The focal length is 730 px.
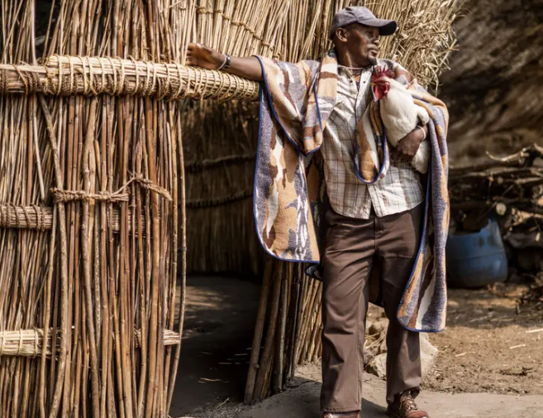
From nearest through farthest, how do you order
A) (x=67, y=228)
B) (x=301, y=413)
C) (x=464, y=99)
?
(x=67, y=228), (x=301, y=413), (x=464, y=99)

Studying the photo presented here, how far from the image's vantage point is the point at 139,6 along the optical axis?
8.78 feet

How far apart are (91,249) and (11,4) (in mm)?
910

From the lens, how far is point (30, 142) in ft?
8.55

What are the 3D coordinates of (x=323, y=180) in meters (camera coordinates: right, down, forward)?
(0.23, -0.13, 3.16)

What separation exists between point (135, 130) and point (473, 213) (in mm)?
3969

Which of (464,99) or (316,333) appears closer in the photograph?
(316,333)

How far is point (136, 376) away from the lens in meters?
2.80

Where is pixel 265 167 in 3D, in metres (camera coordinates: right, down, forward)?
(-0.02, -0.17, 2.95)

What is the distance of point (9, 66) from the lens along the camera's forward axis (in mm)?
2520

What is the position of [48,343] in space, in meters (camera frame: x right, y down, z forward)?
(-0.80, 0.48, 2.63)

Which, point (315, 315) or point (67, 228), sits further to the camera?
point (315, 315)

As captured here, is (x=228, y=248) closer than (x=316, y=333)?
No

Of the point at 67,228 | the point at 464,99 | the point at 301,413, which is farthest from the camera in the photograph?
the point at 464,99

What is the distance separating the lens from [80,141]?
2650 millimetres

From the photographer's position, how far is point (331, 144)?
300cm

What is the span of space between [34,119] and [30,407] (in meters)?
1.03

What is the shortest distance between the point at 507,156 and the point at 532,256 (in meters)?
0.98

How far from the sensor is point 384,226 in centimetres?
299

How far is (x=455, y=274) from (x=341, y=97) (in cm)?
352

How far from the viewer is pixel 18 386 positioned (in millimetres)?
2624

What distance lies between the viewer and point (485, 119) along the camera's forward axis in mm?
6443

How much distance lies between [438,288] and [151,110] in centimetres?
137
